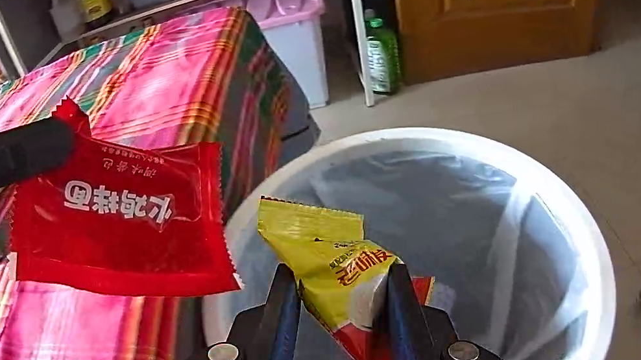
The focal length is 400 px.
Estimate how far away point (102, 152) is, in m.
0.120
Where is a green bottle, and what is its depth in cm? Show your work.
Location: (385, 68)
Opposite edges: (380, 17), (386, 94)
Apparent size = sqrt((386 - 380)^2 + (94 - 17)^2) = 77 px
Physical size: about 22.9 cm
Depth = focal length * physical size / apparent size = 400 * 22.9 / 77 = 119.0 cm
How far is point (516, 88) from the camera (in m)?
1.153
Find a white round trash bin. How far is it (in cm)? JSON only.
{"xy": [519, 261], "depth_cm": 27.7}
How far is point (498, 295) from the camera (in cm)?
30.3
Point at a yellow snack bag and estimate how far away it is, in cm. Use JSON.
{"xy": [338, 270], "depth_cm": 11.1}
